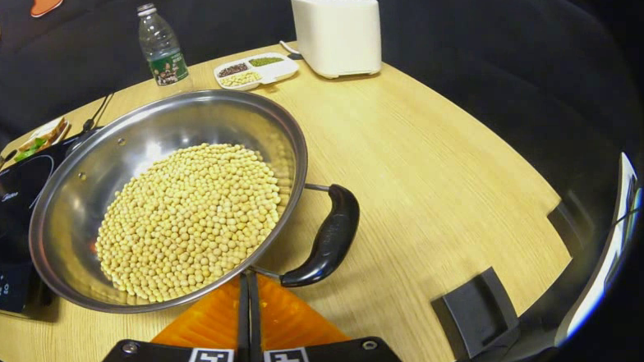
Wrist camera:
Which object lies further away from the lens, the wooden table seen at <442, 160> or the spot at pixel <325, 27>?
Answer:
the spot at pixel <325, 27>
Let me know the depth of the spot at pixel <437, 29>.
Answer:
~59.5 centimetres
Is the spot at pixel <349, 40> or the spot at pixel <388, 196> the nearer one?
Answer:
the spot at pixel <388, 196>
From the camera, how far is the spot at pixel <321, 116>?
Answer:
~32.8 centimetres
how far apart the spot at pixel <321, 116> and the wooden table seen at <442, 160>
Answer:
~16.2 centimetres
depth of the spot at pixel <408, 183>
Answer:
~24.5 centimetres
